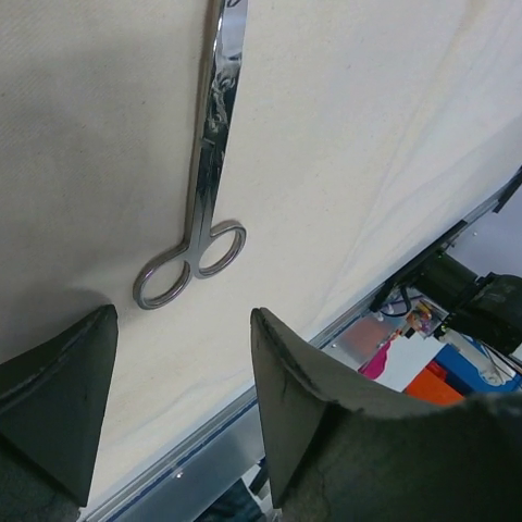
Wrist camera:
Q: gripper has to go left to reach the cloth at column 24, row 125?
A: yes
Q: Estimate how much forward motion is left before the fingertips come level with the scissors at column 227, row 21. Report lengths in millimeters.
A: ~26 mm
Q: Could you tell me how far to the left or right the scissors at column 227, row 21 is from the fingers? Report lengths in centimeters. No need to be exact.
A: 1 cm to the right
